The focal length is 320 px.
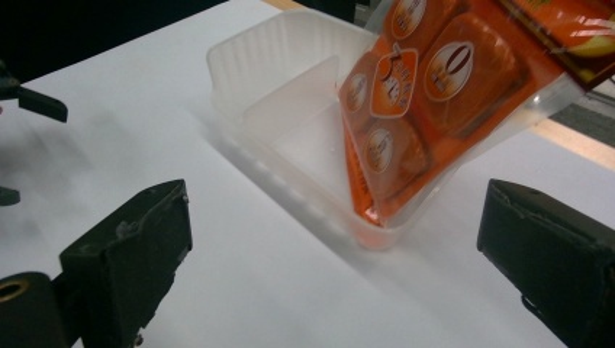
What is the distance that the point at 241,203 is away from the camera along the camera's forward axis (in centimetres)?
29.5

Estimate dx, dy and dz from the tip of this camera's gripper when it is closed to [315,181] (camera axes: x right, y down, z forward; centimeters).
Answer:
(-0.2, 0.0, 13.8)

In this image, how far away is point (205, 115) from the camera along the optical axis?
0.370 m

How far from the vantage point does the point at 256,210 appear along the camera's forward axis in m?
0.290

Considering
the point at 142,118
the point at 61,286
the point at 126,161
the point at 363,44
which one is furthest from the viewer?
the point at 142,118

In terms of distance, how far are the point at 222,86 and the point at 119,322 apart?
286mm

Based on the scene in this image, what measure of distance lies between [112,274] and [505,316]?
26.2 centimetres

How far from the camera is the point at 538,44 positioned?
0.154 m

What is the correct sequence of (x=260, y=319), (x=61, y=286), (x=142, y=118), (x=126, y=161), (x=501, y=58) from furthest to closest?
(x=142, y=118) → (x=126, y=161) → (x=260, y=319) → (x=501, y=58) → (x=61, y=286)

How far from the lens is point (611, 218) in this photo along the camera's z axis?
0.274m

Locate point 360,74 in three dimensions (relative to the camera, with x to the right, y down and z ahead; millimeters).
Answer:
(49, -90, 286)

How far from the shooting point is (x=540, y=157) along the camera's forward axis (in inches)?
12.55

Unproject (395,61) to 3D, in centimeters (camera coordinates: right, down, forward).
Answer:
(6.8, -8.6, 24.1)

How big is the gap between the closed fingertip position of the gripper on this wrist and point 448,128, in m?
0.124

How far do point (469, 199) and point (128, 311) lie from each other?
0.292m

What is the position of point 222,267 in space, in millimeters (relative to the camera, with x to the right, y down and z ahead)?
(-69, 77, 259)

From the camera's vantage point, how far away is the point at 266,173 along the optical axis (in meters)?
0.316

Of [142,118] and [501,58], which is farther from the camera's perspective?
[142,118]

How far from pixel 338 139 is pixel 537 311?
275 mm

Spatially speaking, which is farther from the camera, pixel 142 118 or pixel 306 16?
pixel 142 118

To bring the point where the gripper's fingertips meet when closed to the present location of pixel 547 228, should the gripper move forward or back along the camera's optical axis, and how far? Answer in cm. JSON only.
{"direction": "back", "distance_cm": 4.5}

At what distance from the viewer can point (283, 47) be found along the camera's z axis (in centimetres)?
35.3

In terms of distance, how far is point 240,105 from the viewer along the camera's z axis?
344 millimetres

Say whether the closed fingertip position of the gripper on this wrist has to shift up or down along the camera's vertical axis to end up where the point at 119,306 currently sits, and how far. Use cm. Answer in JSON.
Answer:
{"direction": "down", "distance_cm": 1.9}

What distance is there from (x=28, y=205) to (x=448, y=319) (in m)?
0.387

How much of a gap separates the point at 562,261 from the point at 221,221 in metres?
0.257
